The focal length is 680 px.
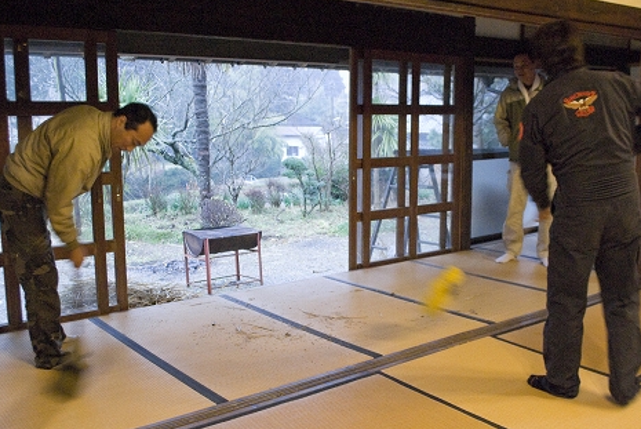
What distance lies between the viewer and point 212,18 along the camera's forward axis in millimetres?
4446

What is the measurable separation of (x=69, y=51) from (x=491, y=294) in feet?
9.97

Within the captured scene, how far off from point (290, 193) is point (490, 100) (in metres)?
7.93

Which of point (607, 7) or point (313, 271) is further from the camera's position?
point (313, 271)

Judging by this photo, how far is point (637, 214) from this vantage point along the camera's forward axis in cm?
272

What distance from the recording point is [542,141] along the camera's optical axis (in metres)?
2.74

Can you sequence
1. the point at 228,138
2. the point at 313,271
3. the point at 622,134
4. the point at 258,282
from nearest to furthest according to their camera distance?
1. the point at 622,134
2. the point at 258,282
3. the point at 313,271
4. the point at 228,138

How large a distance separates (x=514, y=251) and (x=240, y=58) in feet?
9.10

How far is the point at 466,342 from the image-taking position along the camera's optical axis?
3588mm

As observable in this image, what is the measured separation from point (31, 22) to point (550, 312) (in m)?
3.06

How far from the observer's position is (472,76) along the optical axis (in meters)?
5.93

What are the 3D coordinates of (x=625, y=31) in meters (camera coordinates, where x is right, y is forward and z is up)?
(1.96, 4.36, 1.18)

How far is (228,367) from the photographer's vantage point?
3244mm

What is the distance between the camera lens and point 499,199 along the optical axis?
6.63m

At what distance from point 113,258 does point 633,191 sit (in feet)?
9.78

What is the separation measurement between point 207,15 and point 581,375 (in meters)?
3.10

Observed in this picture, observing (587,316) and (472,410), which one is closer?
(472,410)

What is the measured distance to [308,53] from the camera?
6.34 metres

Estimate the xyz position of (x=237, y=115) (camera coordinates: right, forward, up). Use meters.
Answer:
(-1.59, 13.14, 1.91)

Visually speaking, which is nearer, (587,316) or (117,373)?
(117,373)

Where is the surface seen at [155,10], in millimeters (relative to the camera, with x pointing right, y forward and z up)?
(-1005, 4178, 1239)

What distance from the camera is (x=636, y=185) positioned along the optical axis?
2740mm

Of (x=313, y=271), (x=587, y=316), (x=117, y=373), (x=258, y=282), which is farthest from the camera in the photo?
(x=313, y=271)
